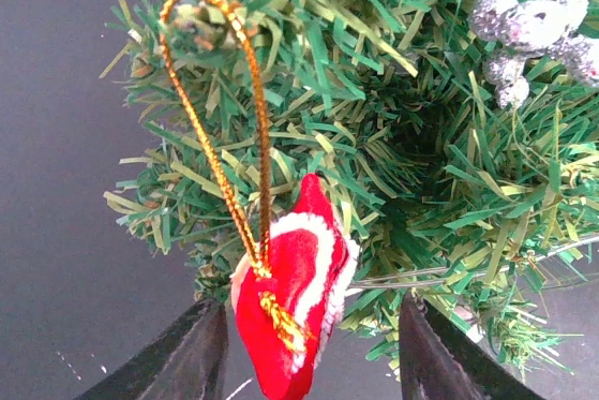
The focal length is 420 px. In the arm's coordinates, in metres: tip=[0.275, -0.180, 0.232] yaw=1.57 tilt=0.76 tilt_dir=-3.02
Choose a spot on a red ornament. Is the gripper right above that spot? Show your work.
Red ornament: pixel (313, 258)
Spot straight below the gripper: (316, 318)
Offset right in the image ≈ 0.003 m
Offset up in the image ≈ 0.011 m
Image right, in the arm's axes = (cos(yaw), sin(yaw)) = (cos(1.57), sin(1.57)) = (0.001, 1.000)
Image up, in the arm's axes = (-sin(yaw), cos(yaw)) = (-1.000, 0.001)
Move = offset right × image right + offset up × image up = 0.003 × (0.001, 1.000) + 0.011 × (-1.000, 0.001) = (-0.011, 0.003) m
New position = tip + move = (0.275, -0.180) + (-0.011, 0.003) = (0.264, -0.177) m
Length of the move = √((-0.011)² + 0.003²) = 0.011 m
Lined up (within 0.02 m)? 0.011 < 0.02, so yes
